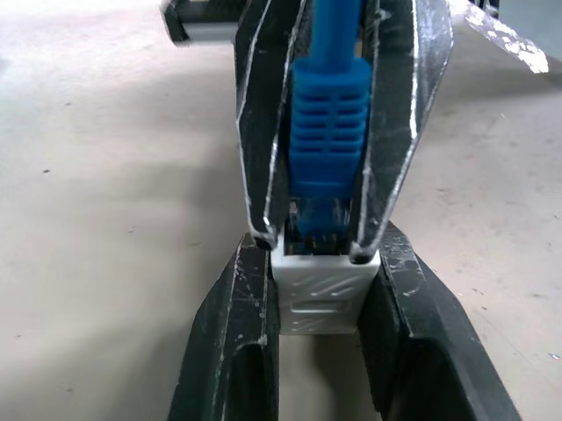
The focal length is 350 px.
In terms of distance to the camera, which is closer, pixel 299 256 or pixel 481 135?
pixel 299 256

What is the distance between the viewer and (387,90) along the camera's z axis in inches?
2.37

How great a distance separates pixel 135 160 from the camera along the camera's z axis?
0.130m

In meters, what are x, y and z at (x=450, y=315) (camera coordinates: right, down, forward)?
(0.030, 0.018, 0.061)

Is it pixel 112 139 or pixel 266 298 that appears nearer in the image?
pixel 266 298

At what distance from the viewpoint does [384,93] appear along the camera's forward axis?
0.060 meters

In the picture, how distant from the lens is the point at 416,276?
0.066 m

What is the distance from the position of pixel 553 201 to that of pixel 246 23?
110mm

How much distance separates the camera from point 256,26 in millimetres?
68

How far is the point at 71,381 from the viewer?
0.080m

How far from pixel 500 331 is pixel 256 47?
0.283ft

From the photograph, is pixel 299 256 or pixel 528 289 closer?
pixel 299 256

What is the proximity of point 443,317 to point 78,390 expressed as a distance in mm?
80

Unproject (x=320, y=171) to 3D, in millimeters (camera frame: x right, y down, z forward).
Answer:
(7, -7, 62)

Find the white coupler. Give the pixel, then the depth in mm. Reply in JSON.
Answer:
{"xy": [322, 290], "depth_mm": 71}

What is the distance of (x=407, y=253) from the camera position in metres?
0.072

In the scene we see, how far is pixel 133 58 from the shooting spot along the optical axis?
7.38 inches

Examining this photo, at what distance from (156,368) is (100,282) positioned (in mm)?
31
